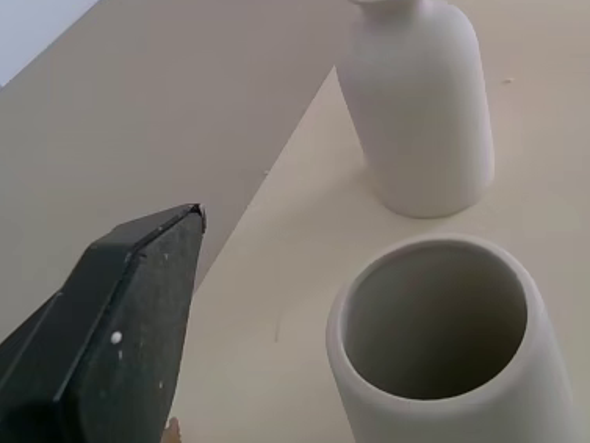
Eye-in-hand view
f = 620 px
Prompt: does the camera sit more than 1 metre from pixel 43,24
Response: No.

